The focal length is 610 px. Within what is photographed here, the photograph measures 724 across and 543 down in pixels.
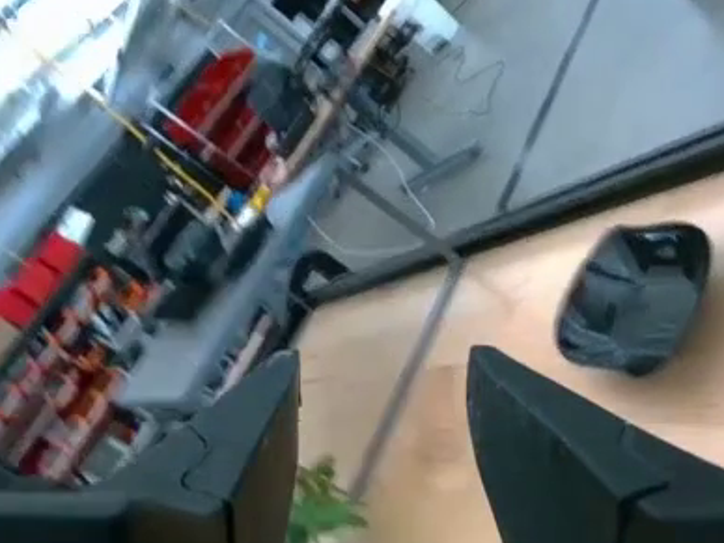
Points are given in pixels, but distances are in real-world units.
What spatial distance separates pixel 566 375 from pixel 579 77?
8.714ft

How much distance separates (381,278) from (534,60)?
295.1 centimetres

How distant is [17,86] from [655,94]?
325.6cm

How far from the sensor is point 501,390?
8.9cm

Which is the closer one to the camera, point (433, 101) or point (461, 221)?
point (461, 221)

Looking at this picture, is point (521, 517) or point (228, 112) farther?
point (228, 112)

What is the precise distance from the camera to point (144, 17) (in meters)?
3.983

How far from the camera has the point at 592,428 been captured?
7.5 cm

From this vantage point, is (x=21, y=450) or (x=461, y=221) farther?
(x=461, y=221)

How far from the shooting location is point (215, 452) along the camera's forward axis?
6.6 cm

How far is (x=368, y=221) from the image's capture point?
3.522 meters

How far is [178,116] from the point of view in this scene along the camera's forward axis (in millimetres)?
4358

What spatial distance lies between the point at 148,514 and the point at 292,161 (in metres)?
2.574

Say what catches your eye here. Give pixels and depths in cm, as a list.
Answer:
- rounded plate (635, 295): 31.2 cm

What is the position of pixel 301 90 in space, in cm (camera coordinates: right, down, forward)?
(-34.2, -100.7, 333.2)

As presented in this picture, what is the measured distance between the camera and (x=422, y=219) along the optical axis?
10.218 ft

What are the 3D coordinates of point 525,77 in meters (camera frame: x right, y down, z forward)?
(0.851, -1.020, 3.221)

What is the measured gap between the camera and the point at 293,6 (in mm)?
5014
